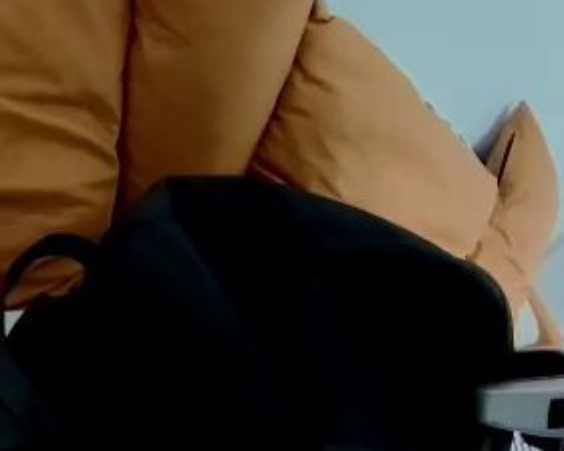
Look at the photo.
The distance between the camera and pixel (379, 210) comes out to thirty-eight centimetres.
A string stretched from pixel (121, 101) to pixel (83, 226) would measure twelve centimetres.
In the depth comparison of pixel (121, 101) and pixel (309, 41), the closer one is pixel (121, 101).
Pixel (274, 81) is at a depth of thirty-two centimetres.
Looking through the camera, pixel (307, 39) is about thirty-three centimetres away.
The estimated depth of pixel (83, 226) from the camera is twenty-two centimetres.
The z-distance from the camera to pixel (7, 103) is seventeen centimetres.
